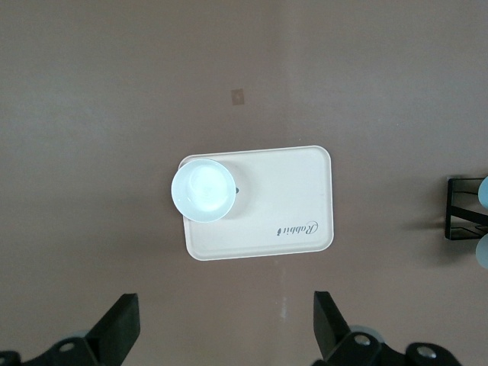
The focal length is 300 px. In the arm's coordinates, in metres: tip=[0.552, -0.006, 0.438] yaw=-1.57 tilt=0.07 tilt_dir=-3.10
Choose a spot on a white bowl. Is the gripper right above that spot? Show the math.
White bowl: pixel (203, 184)
Where the gripper would land: (240, 183)
Gap right in the image ≈ -0.073 m
Gap up in the image ≈ 0.000 m
Image right, in the arm's axes = (cos(yaw), sin(yaw)) = (cos(-1.57), sin(-1.57)) = (0.001, -1.000)
Image up, in the arm's axes = (-sin(yaw), cos(yaw)) = (1.000, 0.001)
Move = gap right × image right + gap up × image up = -0.073 × (0.001, -1.000) + 0.000 × (1.000, 0.001) = (0.000, 0.073) m
New position = tip + move = (0.552, -0.006) + (0.000, 0.073) = (0.552, 0.067) m
Distance to move = √(0.000² + 0.073²) = 0.073 m
Lined up (within 0.02 m)? 0.073 ≥ 0.02, so no
